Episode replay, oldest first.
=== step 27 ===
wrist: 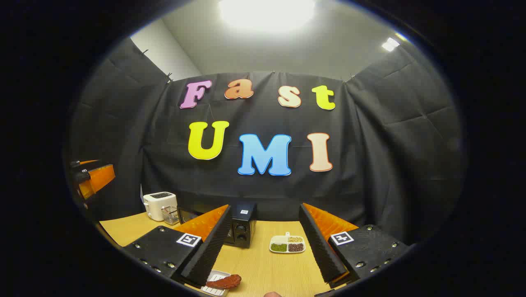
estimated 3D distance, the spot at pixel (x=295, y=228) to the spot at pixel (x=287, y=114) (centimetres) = 80.3
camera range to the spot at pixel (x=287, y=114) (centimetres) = 85.1
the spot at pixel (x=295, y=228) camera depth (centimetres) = 59.8
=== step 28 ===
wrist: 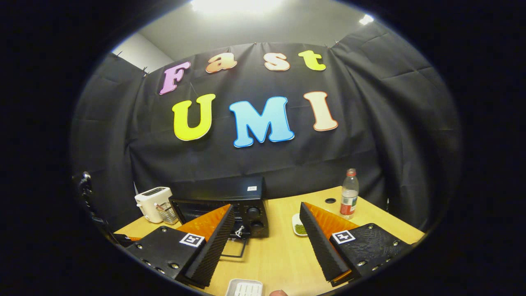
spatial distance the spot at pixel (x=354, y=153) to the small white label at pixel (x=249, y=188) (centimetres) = 66.7
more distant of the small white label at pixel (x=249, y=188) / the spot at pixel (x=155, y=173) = spot at pixel (x=155, y=173)
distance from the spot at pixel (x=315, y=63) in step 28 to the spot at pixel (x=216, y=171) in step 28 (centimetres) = 104.8
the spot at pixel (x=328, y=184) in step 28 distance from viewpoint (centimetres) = 67.7
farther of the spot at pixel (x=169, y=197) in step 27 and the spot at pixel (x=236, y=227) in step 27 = spot at pixel (x=169, y=197) in step 27
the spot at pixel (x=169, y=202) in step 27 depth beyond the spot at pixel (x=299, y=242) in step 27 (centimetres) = 14.9
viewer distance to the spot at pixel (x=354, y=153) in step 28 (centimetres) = 66.7
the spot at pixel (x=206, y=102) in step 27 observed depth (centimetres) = 88.6
